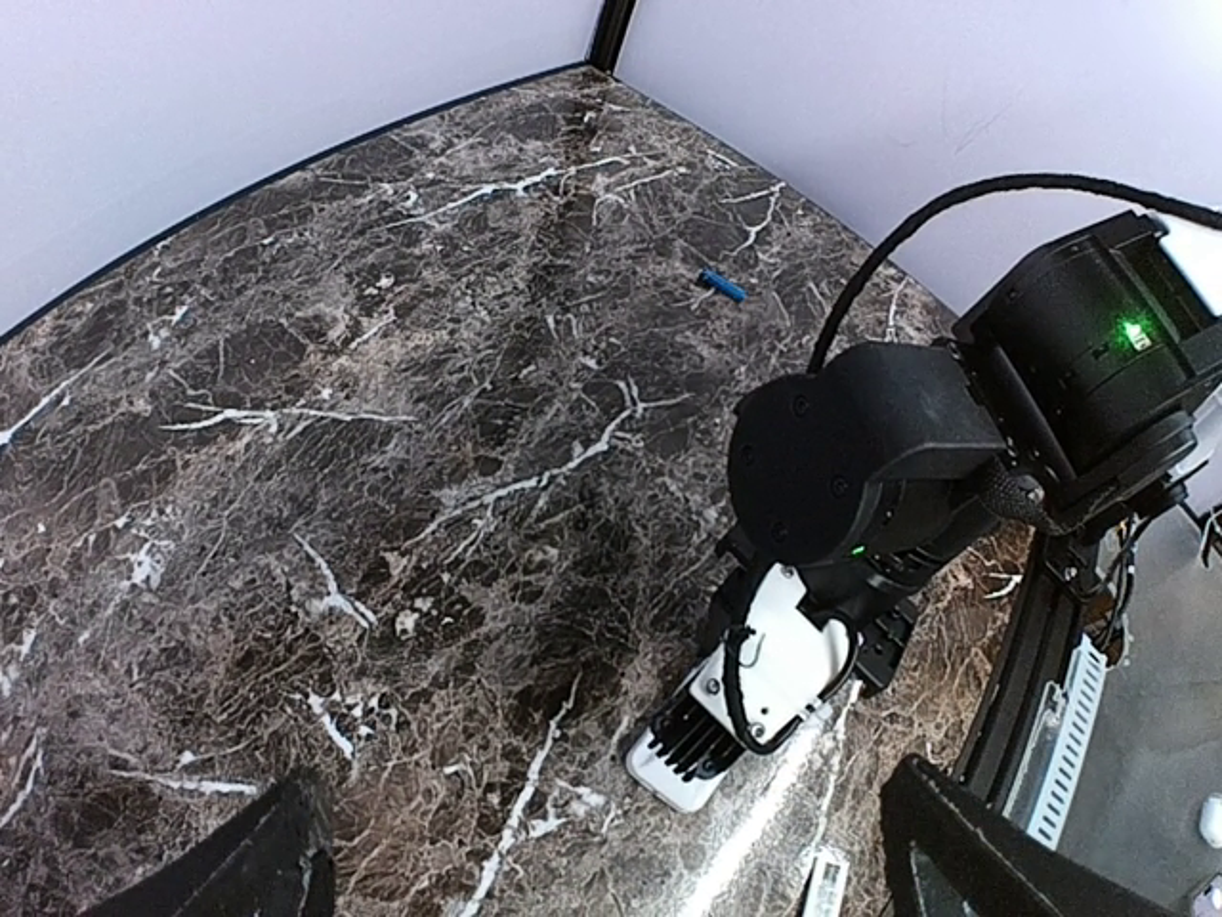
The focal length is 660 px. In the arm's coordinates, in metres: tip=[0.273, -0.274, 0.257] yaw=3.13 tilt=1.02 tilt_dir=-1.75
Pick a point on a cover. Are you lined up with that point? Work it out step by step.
Cover: pixel (825, 883)
Spot straight below the gripper: (483, 829)
Error right in the image ~ 0.192 m
Error up in the image ~ -0.041 m
Image right, in the arm's axes = (cos(yaw), sin(yaw)) = (cos(3.13), sin(3.13)) = (-1.000, 0.012)
Image up, in the arm's axes = (-sin(yaw), cos(yaw)) = (-0.012, -1.000)
Move = error right * image right + error up * image up = 0.192 * (-1.000, 0.012) + (-0.041) * (-0.012, -1.000) = (-0.192, 0.043) m
New position = tip + move = (0.273, -0.274) + (-0.192, 0.043) = (0.081, -0.231) m
Distance to move = sqrt((-0.192)**2 + 0.043**2) = 0.197 m
Lined up (within 0.02 m)? 0.197 >= 0.02, so no
